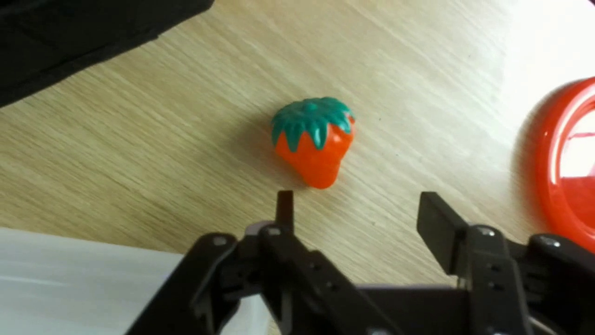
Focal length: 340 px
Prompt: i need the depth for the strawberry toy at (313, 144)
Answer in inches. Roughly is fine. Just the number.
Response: 7

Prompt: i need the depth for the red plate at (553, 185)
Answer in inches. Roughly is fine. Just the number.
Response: 9

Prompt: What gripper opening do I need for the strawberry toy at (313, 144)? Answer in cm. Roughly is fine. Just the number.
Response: 4

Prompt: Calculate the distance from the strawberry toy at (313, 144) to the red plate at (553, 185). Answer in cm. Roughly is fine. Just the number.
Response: 18

